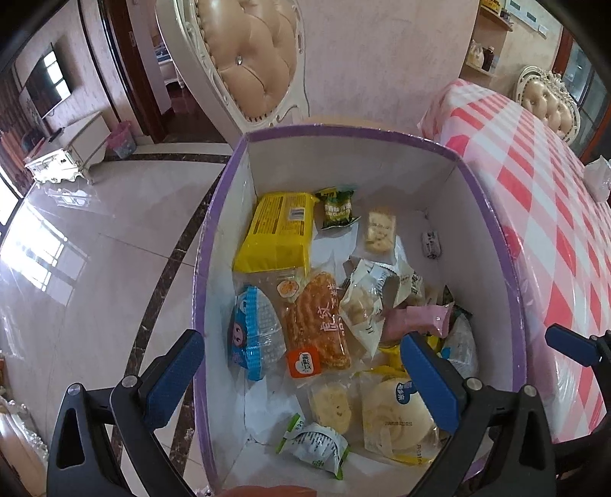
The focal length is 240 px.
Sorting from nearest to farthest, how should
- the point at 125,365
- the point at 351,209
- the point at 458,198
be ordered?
1. the point at 458,198
2. the point at 351,209
3. the point at 125,365

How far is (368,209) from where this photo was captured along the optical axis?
0.28 metres

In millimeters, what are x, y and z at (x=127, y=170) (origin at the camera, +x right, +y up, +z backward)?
(-1298, 698, -1296)

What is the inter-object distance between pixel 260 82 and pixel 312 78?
0.69 metres

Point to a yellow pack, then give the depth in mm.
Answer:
(280, 231), 205 mm

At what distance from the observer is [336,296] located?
199mm

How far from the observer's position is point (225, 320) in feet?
0.57

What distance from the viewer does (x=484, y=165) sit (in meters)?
0.19

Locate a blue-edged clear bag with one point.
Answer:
[253, 335]

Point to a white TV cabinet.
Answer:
[64, 152]

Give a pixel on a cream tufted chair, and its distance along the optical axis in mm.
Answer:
(248, 65), 322 mm

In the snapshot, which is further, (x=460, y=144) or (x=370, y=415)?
(x=460, y=144)

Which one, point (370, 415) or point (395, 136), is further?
point (395, 136)

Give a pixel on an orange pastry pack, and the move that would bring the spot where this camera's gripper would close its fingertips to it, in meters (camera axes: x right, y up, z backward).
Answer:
(319, 325), offset (0.014, -0.016, -0.060)

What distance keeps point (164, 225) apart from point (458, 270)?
122.8cm

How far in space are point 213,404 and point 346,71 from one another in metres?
1.17

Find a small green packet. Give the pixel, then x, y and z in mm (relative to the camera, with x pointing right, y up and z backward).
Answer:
(338,208), at (42, 64, -266)

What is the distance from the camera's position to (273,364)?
0.17 meters

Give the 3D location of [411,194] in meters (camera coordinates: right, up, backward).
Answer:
(0.140, 0.088, -0.268)

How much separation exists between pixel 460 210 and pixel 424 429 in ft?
0.73

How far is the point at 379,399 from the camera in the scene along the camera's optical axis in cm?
16.7

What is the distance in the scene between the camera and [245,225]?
0.23m

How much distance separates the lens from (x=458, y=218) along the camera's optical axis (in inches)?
8.69
